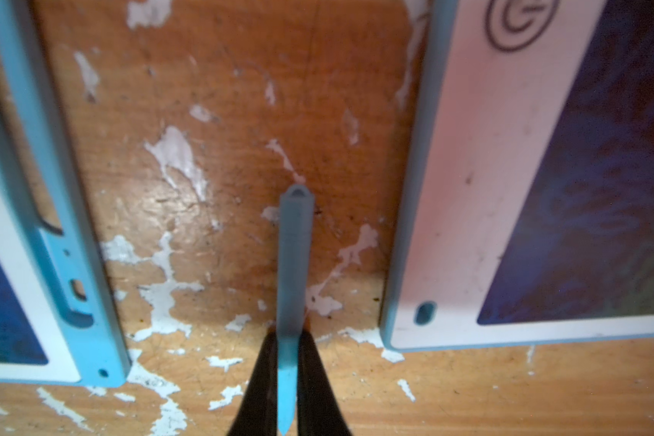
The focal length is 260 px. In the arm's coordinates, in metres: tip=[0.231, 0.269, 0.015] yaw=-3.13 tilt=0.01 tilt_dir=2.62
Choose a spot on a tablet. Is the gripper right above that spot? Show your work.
Tablet: pixel (527, 258)
Going straight down, the gripper lands at: (292, 349)
Error right in the image: about 0.067 m
Error up in the image: about 0.041 m
Image right, in the arm's axes = (cos(yaw), sin(yaw)) = (cos(-3.13), sin(-3.13)) = (-1.000, -0.012)
Image up, in the arm's axes = (-sin(yaw), cos(yaw)) = (0.012, -1.000)
Move = error right * image right + error up * image up = 0.067 * (-1.000, -0.012) + 0.041 * (0.012, -1.000) = (-0.067, -0.042) m
New position = tip + move = (0.231, 0.269) + (-0.067, -0.042) = (0.164, 0.227) m
Length of the move = sqrt((-0.067)^2 + (-0.042)^2) = 0.079 m
Lined up (within 0.02 m)? 0.079 >= 0.02, so no
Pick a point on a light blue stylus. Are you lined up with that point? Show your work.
Light blue stylus: pixel (298, 199)
Going straight down, the gripper lands at: (292, 349)
Error right in the image: about 0.001 m
Error up in the image: about 0.059 m
Image right, in the arm's axes = (cos(yaw), sin(yaw)) = (cos(-3.13), sin(-3.13)) = (-1.000, -0.012)
Image up, in the arm's axes = (-sin(yaw), cos(yaw)) = (0.012, -1.000)
Move = error right * image right + error up * image up = 0.001 * (-1.000, -0.012) + 0.059 * (0.012, -1.000) = (0.000, -0.059) m
New position = tip + move = (0.231, 0.269) + (0.000, -0.059) = (0.231, 0.210) m
Length of the move = sqrt(0.000^2 + (-0.059)^2) = 0.059 m
Lined up (within 0.02 m)? 0.059 >= 0.02, so no
